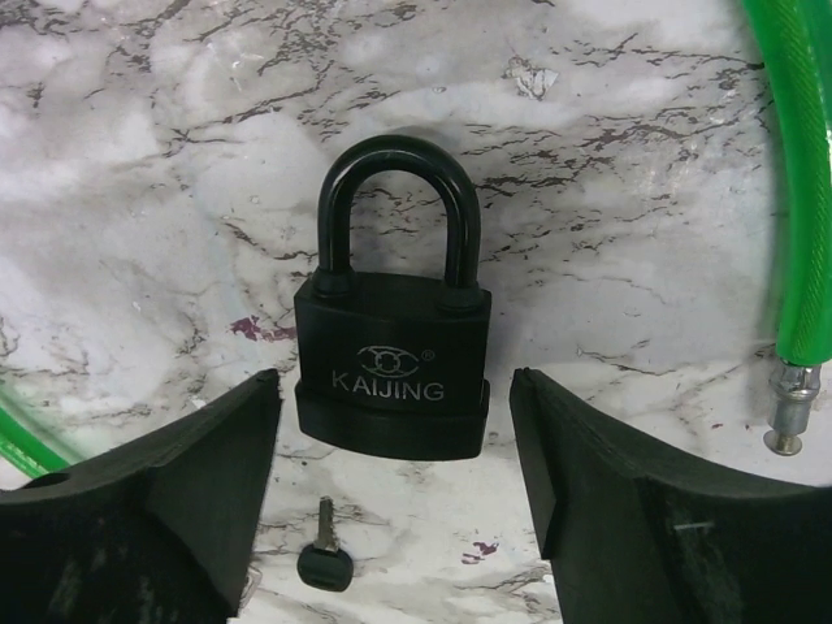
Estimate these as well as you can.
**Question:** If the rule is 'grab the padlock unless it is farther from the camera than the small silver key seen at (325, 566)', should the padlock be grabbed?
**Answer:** yes

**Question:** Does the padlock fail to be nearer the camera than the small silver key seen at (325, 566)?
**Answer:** no

